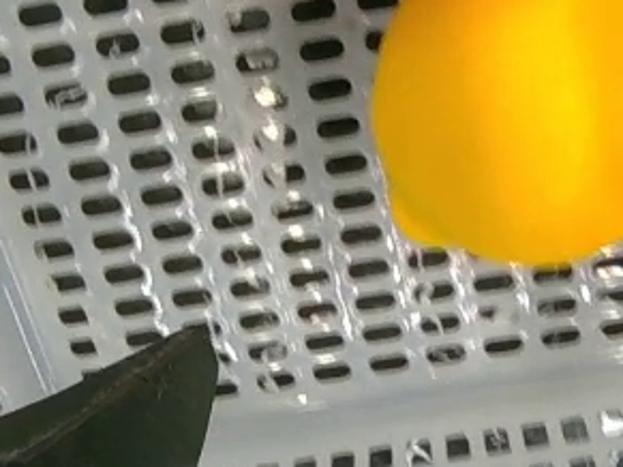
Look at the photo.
> what is distance of the yellow fruit at (572, 52) to the camera
Measure in centimeters.
13.6
> Please tell me the depth of the point at (424, 311) as seen from the camera. Measure in centimeters.
22.3
> Tell me the distance between the camera and the point at (157, 93). Measure in centimeters.
21.4
> Which one is more in the foreground, the point at (386, 78) or the point at (347, 363)?
point at (386, 78)
> What's the depth of the point at (482, 3) in this frame (centimeters)?
14.2
> Let me know the depth of the point at (465, 350). Measure in centimeters.
22.7
> Estimate the distance from the camera to the point at (150, 245). Measure in centimeters.
22.8
> I want to know how far the yellow fruit at (572, 52) is from the point at (482, 3). Measure in centimeters.
1.8
